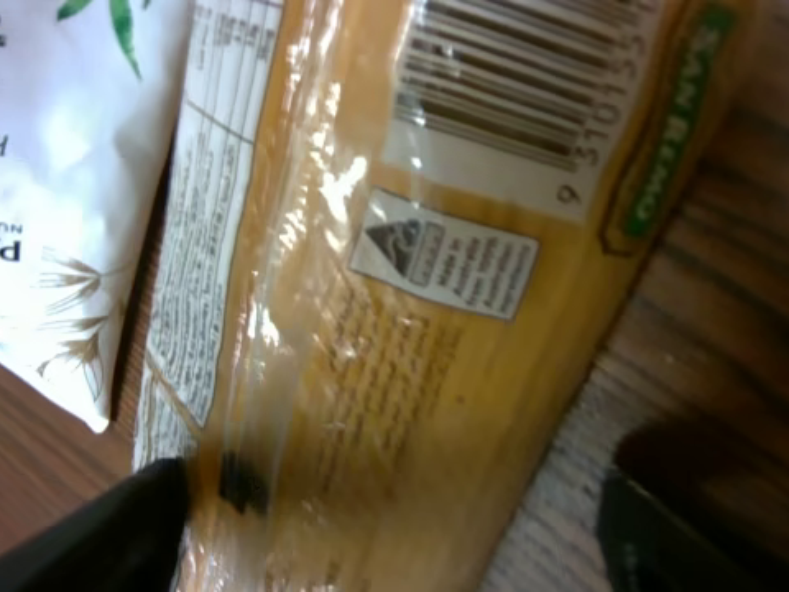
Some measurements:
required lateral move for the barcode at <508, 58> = right
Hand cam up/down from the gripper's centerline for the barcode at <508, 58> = up
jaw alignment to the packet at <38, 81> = left by 0.069 meters; up by 0.066 meters
